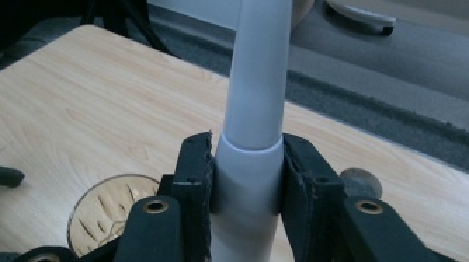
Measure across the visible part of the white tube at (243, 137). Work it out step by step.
Actual size ≈ 1.7 cm
Edges: (221, 136), (281, 141)
Size in pixels = sqrt((281 - 221)^2 + (141 - 136)^2) = 60 px
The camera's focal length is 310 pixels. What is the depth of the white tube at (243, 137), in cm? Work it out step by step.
Distance from the camera = focal length * actual size / size in pixels = 310 * 1.7 / 60 = 8.8 cm
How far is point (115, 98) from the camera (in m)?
0.443
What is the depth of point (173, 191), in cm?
7.4
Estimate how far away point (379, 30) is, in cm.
164.7
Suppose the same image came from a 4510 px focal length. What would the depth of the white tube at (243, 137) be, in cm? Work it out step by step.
Distance from the camera = focal length * actual size / size in pixels = 4510 * 1.7 / 60 = 127.8 cm
